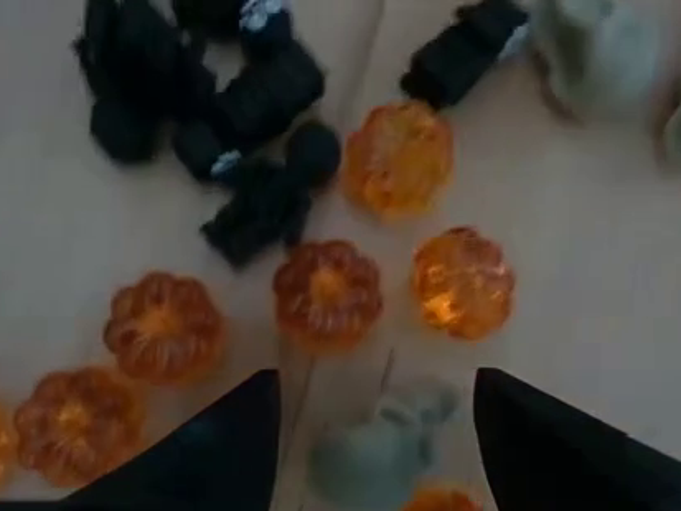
Operator: how far ahead along the gripper direction is the orange pumpkins
Robot: 0.9cm.
Operator: Which way is the orange pumpkins from the fingertips, left or right, and how far?
Robot: Left by 0.9cm.
Operator: How far must the fingertips go to be at the grey skull?
Robot: 1.4cm.
Operator: Estimate the vertical offset, in the gripper's frame, from the end-effector axis to the orange pumpkins.
Robot: Up by 1.7cm.
